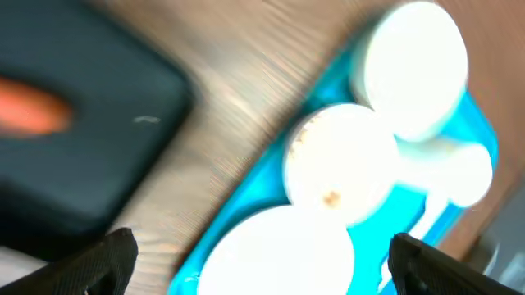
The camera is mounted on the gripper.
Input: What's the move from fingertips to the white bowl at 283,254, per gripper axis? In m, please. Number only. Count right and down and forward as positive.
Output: +0.024, +0.178, +0.155
